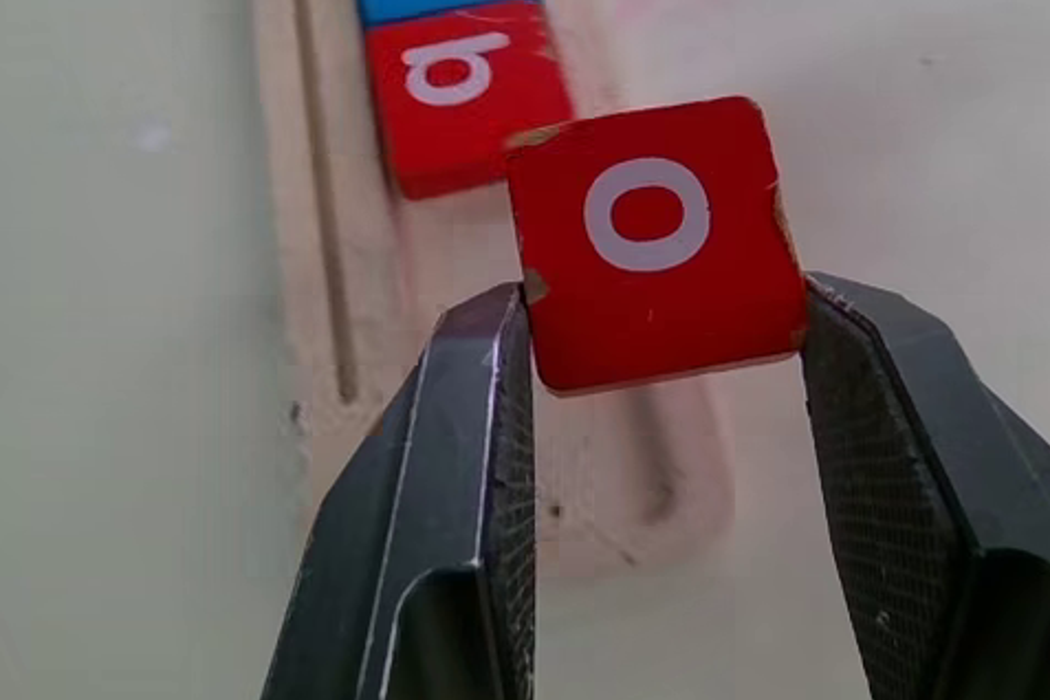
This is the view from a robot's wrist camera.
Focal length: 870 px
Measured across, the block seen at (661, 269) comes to 3 cm.
